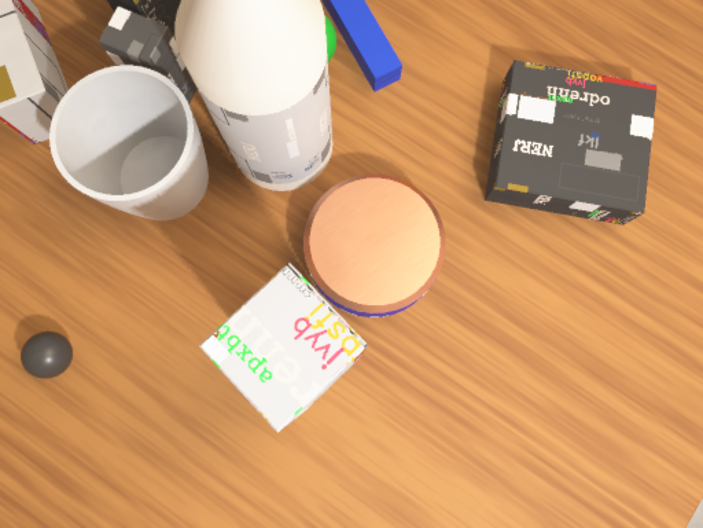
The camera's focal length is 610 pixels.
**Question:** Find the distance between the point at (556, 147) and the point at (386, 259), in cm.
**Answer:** 12.7 centimetres.

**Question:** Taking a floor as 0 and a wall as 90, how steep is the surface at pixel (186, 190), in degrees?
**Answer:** 83°.

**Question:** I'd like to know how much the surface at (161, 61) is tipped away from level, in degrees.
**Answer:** 90°.

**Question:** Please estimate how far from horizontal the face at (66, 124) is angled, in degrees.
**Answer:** 87°.

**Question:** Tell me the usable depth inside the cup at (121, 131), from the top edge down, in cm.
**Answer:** 7.2 centimetres.

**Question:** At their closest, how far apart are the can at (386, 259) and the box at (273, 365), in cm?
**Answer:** 1.0 centimetres.

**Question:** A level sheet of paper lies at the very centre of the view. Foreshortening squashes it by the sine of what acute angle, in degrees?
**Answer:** 80°.

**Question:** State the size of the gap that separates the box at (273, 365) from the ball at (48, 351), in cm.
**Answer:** 11.2 centimetres.

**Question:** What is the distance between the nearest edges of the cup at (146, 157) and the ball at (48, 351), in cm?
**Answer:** 8.3 centimetres.

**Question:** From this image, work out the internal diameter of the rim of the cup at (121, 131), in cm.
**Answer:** 7.1 centimetres.

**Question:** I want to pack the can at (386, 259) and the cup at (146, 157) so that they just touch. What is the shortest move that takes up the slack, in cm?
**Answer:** 6.9 centimetres.

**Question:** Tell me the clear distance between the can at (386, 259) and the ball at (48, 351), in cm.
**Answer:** 15.1 centimetres.

